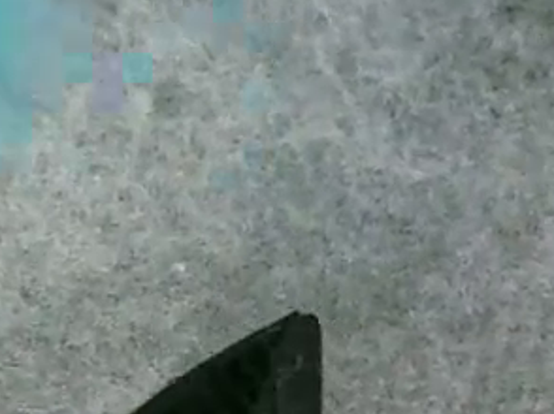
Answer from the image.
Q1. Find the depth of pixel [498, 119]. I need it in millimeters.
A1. I'd say 165 millimeters.

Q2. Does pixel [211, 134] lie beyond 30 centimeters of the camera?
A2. No.

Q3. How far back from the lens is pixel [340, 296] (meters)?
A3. That's 0.182 meters.

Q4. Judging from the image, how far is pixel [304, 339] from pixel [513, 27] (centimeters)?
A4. Roughly 7.4 centimeters in a straight line.

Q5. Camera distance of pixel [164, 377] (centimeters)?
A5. I'd estimate 19.3 centimeters.

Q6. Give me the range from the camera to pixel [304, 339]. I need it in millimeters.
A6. Close to 128 millimeters.

